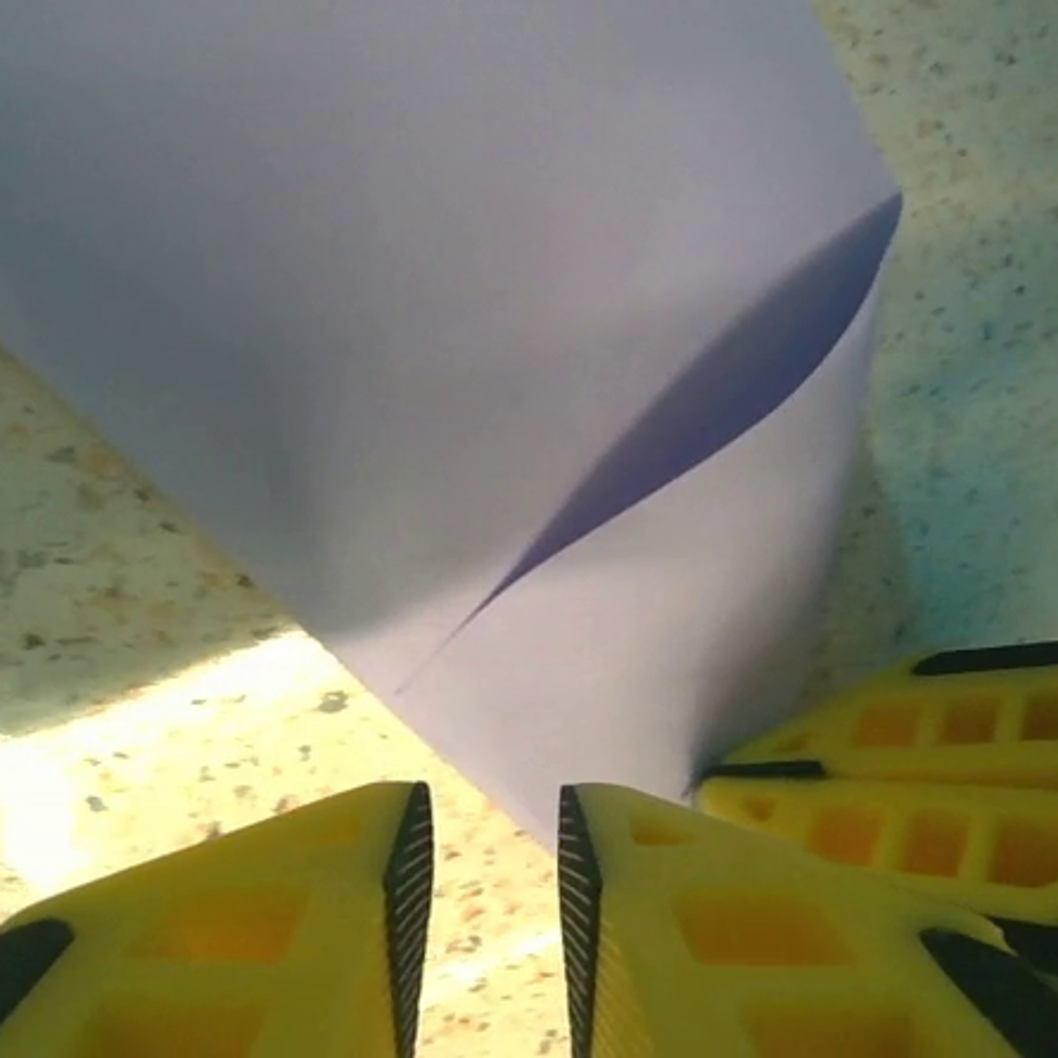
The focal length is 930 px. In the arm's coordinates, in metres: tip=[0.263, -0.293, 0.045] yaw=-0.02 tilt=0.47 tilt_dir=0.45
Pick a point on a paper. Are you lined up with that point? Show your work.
Paper: pixel (451, 250)
Spot straight below the gripper: (389, 682)
Gap right in the picture ≈ 0.010 m
Gap up in the picture ≈ 0.055 m
Picture right, in the arm's axes = (cos(yaw), sin(yaw)) = (cos(-0.02), sin(-0.02)) = (1.000, -0.020)
Picture up, in the arm's axes = (-sin(yaw), cos(yaw)) = (0.020, 1.000)
Move = gap right × picture right + gap up × picture up = 0.010 × (1.000, -0.020) + 0.055 × (0.020, 1.000) = (0.011, 0.055) m
Target = tip + move = (0.263, -0.293) + (0.011, 0.055) = (0.274, -0.238) m
Distance to move = √(0.011² + 0.055²) = 0.056 m
Lined up (within 0.02 m)? 0.056 ≥ 0.02, so no
